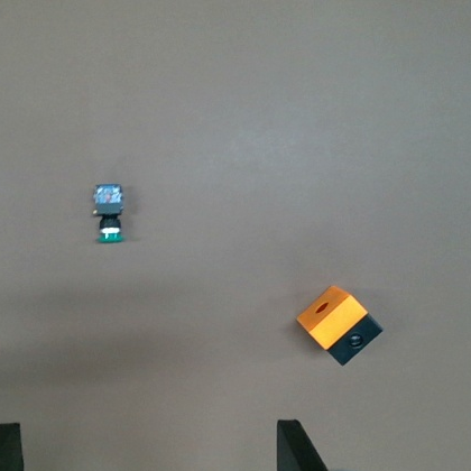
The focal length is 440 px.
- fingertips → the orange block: 17.3 inches
